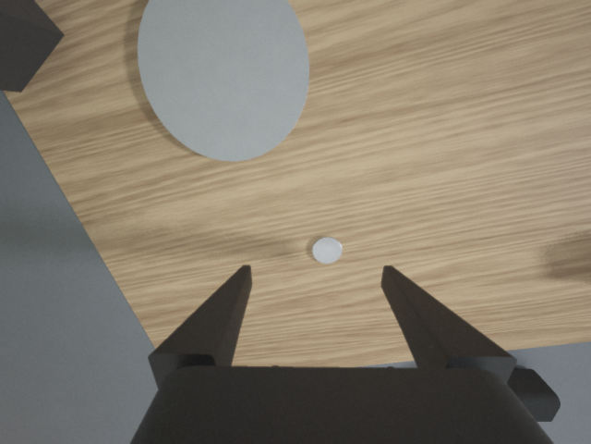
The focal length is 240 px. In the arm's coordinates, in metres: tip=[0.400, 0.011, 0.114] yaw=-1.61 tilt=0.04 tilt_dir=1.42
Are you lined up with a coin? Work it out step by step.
Coin: at (327, 250)
Where the gripper would land: (315, 255)
Error right in the image ≈ 0.008 m
Error up in the image ≈ 0.003 m
Image right, in the arm's axes = (cos(yaw), sin(yaw)) = (cos(-1.61), sin(-1.61)) = (-0.039, -0.999)
Image up, in the arm's axes = (-sin(yaw), cos(yaw)) = (0.999, -0.039)
Move = error right * image right + error up * image up = 0.008 * (-0.039, -0.999) + 0.003 * (0.999, -0.039) = (0.003, -0.008) m
New position = tip + move = (0.400, 0.011) + (0.003, -0.008) = (0.403, 0.003) m
Length of the move = sqrt(0.003^2 + (-0.008)^2) = 0.009 m
Lined up (within 0.02 m)? 0.009 < 0.02, so yes
